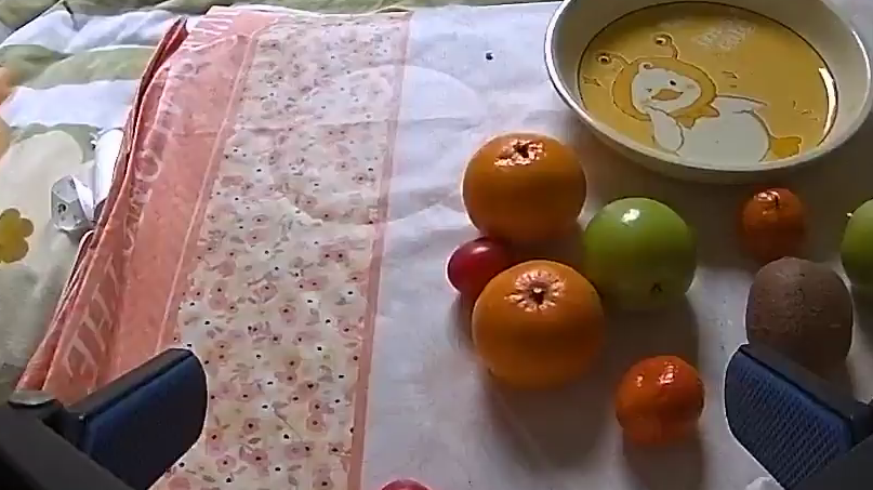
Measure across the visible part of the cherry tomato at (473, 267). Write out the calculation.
Actual span ~ 3.3 cm
Edge pixels: (452, 287), (501, 242)
Apparent span = sqrt((501 - 452)**2 + (287 - 242)**2) = 67 px
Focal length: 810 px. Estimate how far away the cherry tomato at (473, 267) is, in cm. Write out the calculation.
Depth = focal length * actual span / apparent span = 810 * 3.3 / 67 = 39.9 cm
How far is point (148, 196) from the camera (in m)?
0.473
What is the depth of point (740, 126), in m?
0.456
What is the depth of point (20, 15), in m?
0.989
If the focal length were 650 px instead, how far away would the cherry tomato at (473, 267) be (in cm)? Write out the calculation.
Depth = focal length * actual span / apparent span = 650 * 3.3 / 67 = 32.0 cm
